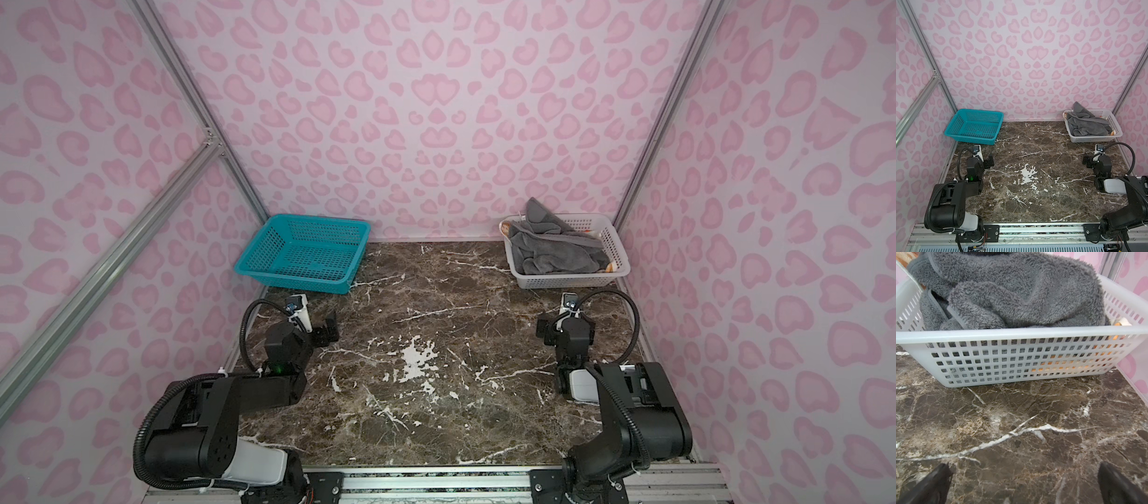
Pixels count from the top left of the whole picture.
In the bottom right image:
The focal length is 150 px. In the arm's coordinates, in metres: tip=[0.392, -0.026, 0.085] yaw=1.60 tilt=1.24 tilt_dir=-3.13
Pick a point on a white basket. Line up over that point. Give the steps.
White basket: at (1019, 332)
Going straight down, the gripper lands at: (1018, 497)
Error right in the image ≈ -0.003 m
Error up in the image ≈ 0.106 m
Image right, in the arm's axes = (cos(yaw), sin(yaw)) = (cos(1.60), sin(1.60)) = (-0.029, 1.000)
Image up, in the arm's axes = (-sin(yaw), cos(yaw)) = (-1.000, -0.029)
Move = error right × image right + error up × image up = -0.003 × (-0.029, 1.000) + 0.106 × (-1.000, -0.029) = (-0.106, -0.006) m
Target = tip + move = (0.392, -0.026) + (-0.106, -0.006) = (0.286, -0.032) m
Distance to move = √((-0.106)² + (-0.006)²) = 0.106 m
Already lined up (within 0.02 m)? 0.106 ≥ 0.02, so no
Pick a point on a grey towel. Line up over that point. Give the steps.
Grey towel: at (1019, 291)
Going straight down, the gripper lands at: (1018, 497)
Error right in the image ≈ -0.004 m
Error up in the image ≈ 0.156 m
Image right, in the arm's axes = (cos(yaw), sin(yaw)) = (cos(1.60), sin(1.60)) = (-0.029, 1.000)
Image up, in the arm's axes = (-sin(yaw), cos(yaw)) = (-1.000, -0.029)
Move = error right × image right + error up × image up = -0.004 × (-0.029, 1.000) + 0.156 × (-1.000, -0.029) = (-0.156, -0.009) m
Target = tip + move = (0.392, -0.026) + (-0.156, -0.009) = (0.236, -0.035) m
Distance to move = √((-0.156)² + (-0.009)²) = 0.156 m
Already lined up (within 0.02 m)? 0.156 ≥ 0.02, so no
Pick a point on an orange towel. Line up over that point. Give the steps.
Orange towel: at (1066, 364)
Going straight down, the gripper lands at: (1018, 497)
Error right in the image ≈ 0.067 m
Error up in the image ≈ 0.143 m
Image right, in the arm's axes = (cos(yaw), sin(yaw)) = (cos(1.60), sin(1.60)) = (-0.029, 1.000)
Image up, in the arm's axes = (-sin(yaw), cos(yaw)) = (-1.000, -0.029)
Move = error right × image right + error up × image up = 0.067 × (-0.029, 1.000) + 0.143 × (-1.000, -0.029) = (-0.145, 0.063) m
Target = tip + move = (0.392, -0.026) + (-0.145, 0.063) = (0.247, 0.037) m
Distance to move = √((-0.145)² + 0.063²) = 0.158 m
Already lined up (within 0.02 m)? 0.158 ≥ 0.02, so no
